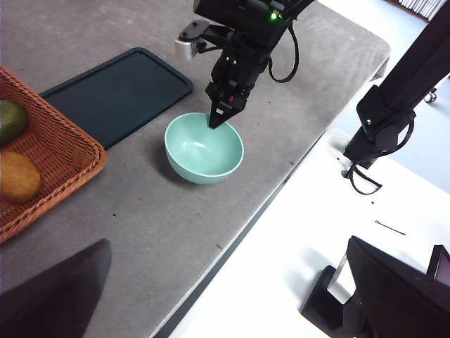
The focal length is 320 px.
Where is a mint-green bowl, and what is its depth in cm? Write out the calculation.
Location: (204, 154)
Endpoints: (165, 148), (243, 148)
Span in pixels = 243 - 165 = 78 px
Actual span ≈ 12.5 cm
Distance = focal length · actual span / span in pixels = 320 · 12.5 / 78 = 51.3 cm
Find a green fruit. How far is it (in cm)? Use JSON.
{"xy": [13, 114], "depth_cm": 46.0}
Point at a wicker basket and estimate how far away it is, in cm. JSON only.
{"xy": [67, 158], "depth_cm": 47.9}
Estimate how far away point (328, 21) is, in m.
0.94
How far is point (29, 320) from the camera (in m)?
0.08
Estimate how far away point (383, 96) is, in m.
0.52
